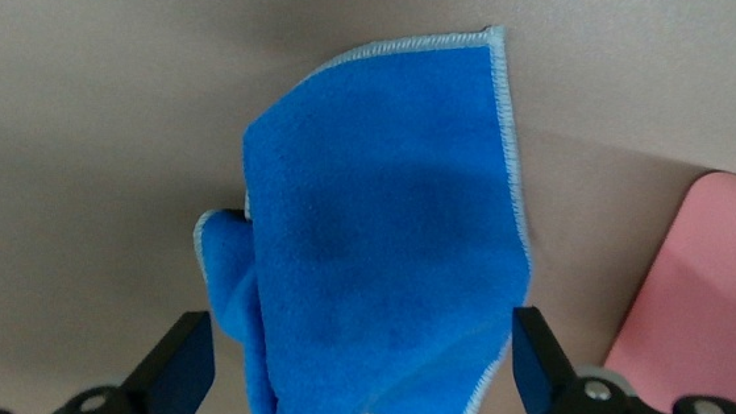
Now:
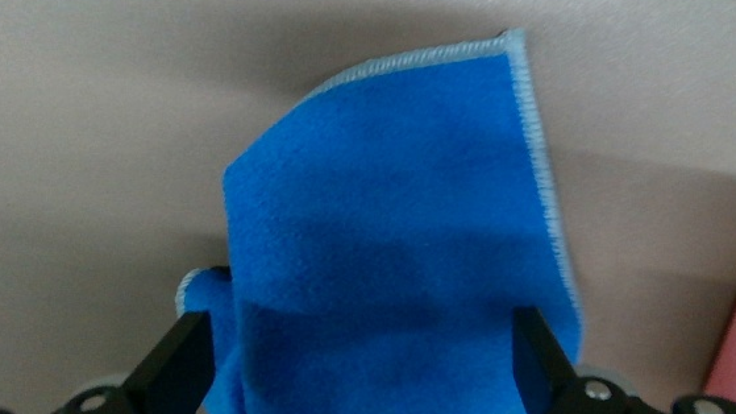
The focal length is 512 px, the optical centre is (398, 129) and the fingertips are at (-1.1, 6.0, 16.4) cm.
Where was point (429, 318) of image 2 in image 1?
[410, 257]
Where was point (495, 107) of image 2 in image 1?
[475, 89]
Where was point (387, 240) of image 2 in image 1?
[380, 194]
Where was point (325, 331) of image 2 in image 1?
[329, 262]
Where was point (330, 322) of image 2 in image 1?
[333, 255]
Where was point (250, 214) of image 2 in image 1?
[270, 165]
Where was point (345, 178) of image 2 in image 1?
[348, 141]
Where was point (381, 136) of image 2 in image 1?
[379, 107]
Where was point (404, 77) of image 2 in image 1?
[402, 58]
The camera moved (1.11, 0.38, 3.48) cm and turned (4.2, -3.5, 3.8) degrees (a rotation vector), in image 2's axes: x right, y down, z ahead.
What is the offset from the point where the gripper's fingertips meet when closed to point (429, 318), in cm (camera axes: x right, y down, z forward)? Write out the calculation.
In image 1: (410, 257)
Lens distortion: small
Without the rotation = (410, 257) rotated by (-4.2, 3.5, -3.8) degrees = (452, 296)
Disparity in x = 452 - 429 = 23 px
Pixels from centre = 452 - 398 = 54 px
Depth = (focal length * move right - pixels from centre * move ahead) / disparity = (512 * 1.11 - 54 * 3.48) / 23 = (568.32 - 187.92) / 23 = 380.4 / 23 = 16.5 cm
Right of the camera = (x - centre x) * depth / focal length = (429 - 398) * 16.5 / 512 = 1.0 cm
Down from the camera = (y - centre y) * depth / focal length = (318 - 129) * 16.5 / 512 = 6.1 cm
Offset = (right, down, depth) - fingertips = (1.0, 6.1, 16.5) - (-1.1, 6.0, 16.4) = (2.1, 0.1, 0.1) cm
Is that point where the fingertips would close? maybe
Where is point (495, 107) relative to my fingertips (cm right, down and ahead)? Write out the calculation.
In image 1: (475, 89)
Lens distortion: small
Without the rotation = (475, 89) rotated by (-4.2, 3.5, -3.8) degrees = (505, 120)
Disparity in y = 120 - 107 = 13 px
Pixels from centre = 120 - 129 = -9 px
Depth = (focal length * move down - pixels from centre * move ahead) / disparity = (512 * 0.38 - (-9) * 3.48) / 13 = (194.56 - (-31.32)) / 13 = 225.88 / 13 = 17.4 cm
Right of the camera = (x - centre x) * depth / focal length = (495 - 398) * 17.4 / 512 = 3.3 cm
Down from the camera = (y - centre y) * depth / focal length = (107 - 129) * 17.4 / 512 = -0.7 cm
Offset = (right, down, depth) - fingertips = (3.3, -0.7, 17.4) - (-1.1, 6.0, 16.4) = (4.4, -6.7, 1.0) cm
Is that point where the fingertips would close? no
